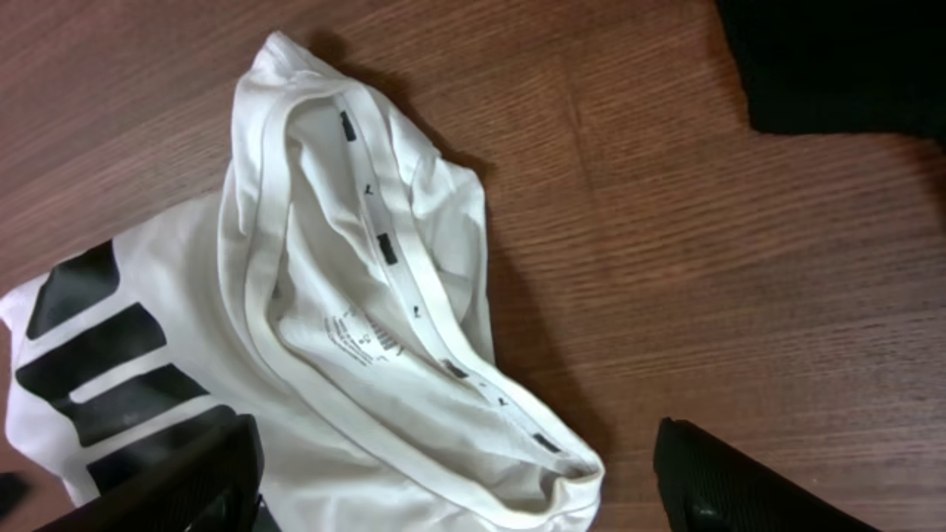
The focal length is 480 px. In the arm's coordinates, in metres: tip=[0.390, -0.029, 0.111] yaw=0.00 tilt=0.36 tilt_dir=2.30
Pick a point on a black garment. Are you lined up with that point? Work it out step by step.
Black garment: at (838, 58)
Going straight down, the gripper lands at: (536, 300)
Error right in the image ≈ 0.102 m
Error up in the image ≈ 0.094 m
Image right, in the arm's axes = (cos(yaw), sin(yaw)) = (cos(0.00), sin(0.00)) = (1.000, 0.000)
Image up, in the arm's axes = (-sin(yaw), cos(yaw)) = (0.000, 1.000)
Move = error right * image right + error up * image up = 0.102 * (1.000, 0.000) + 0.094 * (0.000, 1.000) = (0.102, 0.094) m
Goal = tip + move = (0.390, -0.029) + (0.102, 0.094) = (0.492, 0.065) m
Distance to move = sqrt(0.102^2 + 0.094^2) = 0.139 m
Lined up (within 0.02 m)? 0.139 >= 0.02, so no
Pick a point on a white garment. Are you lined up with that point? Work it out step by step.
White garment: at (303, 281)
Going straight down, the gripper lands at: (536, 300)
Error right in the image ≈ -0.090 m
Error up in the image ≈ 0.011 m
Image right, in the arm's axes = (cos(yaw), sin(yaw)) = (cos(0.00), sin(0.00)) = (1.000, 0.000)
Image up, in the arm's axes = (-sin(yaw), cos(yaw)) = (0.000, 1.000)
Move = error right * image right + error up * image up = -0.090 * (1.000, 0.000) + 0.011 * (0.000, 1.000) = (-0.090, 0.011) m
Goal = tip + move = (0.390, -0.029) + (-0.090, 0.011) = (0.300, -0.018) m
Distance to move = sqrt((-0.090)^2 + 0.011^2) = 0.091 m
Lined up (within 0.02 m)? 0.091 >= 0.02, so no
